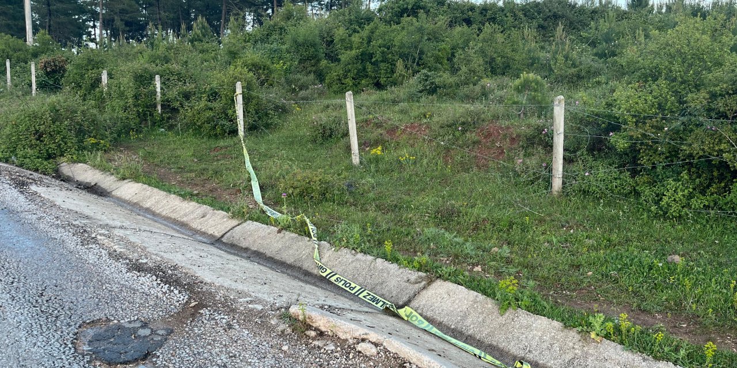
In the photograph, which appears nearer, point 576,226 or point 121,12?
point 576,226

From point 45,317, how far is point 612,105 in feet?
22.7

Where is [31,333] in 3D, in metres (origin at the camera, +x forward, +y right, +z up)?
(3.99, -2.38, -1.05)

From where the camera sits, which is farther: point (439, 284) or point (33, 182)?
point (33, 182)

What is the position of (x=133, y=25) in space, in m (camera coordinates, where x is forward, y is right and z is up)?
(45.00, -18.70, 12.61)

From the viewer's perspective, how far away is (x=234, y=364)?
379 cm

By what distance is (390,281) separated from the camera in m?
5.73

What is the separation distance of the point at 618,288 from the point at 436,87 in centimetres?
878

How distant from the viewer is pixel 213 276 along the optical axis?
5.29 metres

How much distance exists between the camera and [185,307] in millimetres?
4605

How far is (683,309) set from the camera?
480cm

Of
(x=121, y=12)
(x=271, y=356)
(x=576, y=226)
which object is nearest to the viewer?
(x=271, y=356)

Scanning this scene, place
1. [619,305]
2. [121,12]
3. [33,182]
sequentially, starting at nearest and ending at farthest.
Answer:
[619,305], [33,182], [121,12]

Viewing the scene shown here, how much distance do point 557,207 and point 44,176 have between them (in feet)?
29.4

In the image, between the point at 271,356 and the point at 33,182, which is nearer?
the point at 271,356

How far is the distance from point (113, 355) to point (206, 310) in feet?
2.78

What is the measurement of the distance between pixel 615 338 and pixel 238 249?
451 centimetres

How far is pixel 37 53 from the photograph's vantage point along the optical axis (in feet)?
92.8

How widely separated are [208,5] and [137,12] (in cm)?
567

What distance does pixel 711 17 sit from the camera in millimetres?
7434

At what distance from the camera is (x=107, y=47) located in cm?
2889

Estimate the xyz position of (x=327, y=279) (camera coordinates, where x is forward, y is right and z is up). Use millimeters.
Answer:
(6055, -434, -1026)

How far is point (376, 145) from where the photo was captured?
34.3 feet
